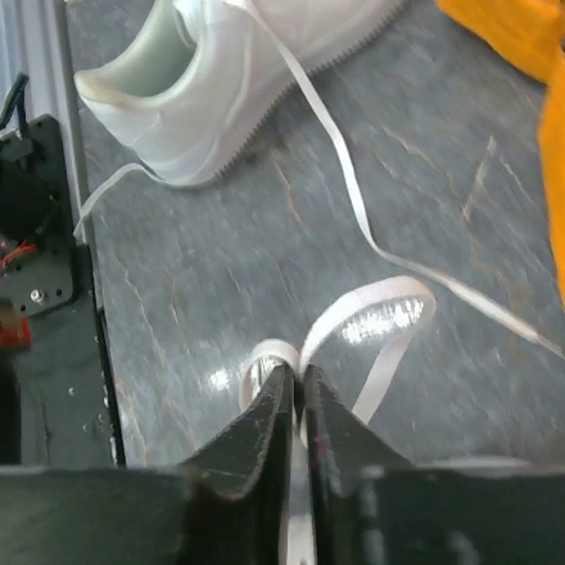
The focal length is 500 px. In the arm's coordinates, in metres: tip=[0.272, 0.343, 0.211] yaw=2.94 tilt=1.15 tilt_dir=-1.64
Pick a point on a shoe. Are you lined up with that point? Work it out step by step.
Shoe: pixel (186, 95)
Where the gripper would land if it went straight down: (388, 415)
Gap right in the image: about -0.112 m
Gap up in the image: about 0.209 m
Image right, in the arm's axes = (cos(yaw), sin(yaw)) = (cos(2.94), sin(2.94)) = (-0.980, 0.200)
Image up, in the arm's axes = (-sin(yaw), cos(yaw)) = (-0.200, -0.980)
Move = gap right * image right + gap up * image up = -0.112 * (-0.980, 0.200) + 0.209 * (-0.200, -0.980) = (0.068, -0.227) m
New position = tip + move = (0.272, 0.343) + (0.068, -0.227) = (0.340, 0.116) m
Distance to move = sqrt(0.068^2 + (-0.227)^2) = 0.237 m
Lined up (within 0.02 m)? 0.237 >= 0.02, so no
